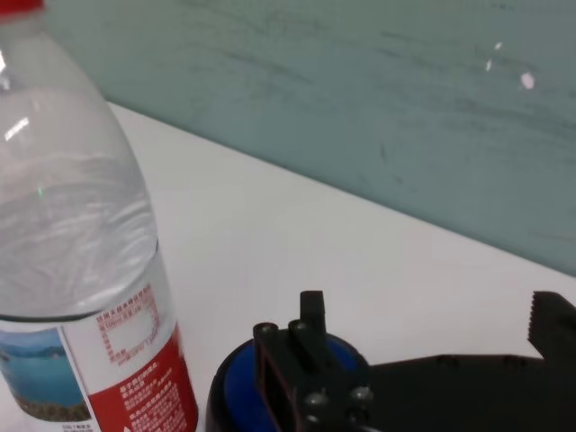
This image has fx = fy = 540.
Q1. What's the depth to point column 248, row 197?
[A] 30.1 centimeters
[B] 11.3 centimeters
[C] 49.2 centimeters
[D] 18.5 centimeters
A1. C

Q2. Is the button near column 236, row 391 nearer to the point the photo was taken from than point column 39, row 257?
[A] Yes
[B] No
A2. B

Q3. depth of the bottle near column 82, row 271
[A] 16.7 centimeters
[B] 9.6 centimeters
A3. A

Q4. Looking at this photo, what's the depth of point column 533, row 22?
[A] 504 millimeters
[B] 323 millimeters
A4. B

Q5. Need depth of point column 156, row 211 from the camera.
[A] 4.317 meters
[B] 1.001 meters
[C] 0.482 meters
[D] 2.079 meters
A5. C

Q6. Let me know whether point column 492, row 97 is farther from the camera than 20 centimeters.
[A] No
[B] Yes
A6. B

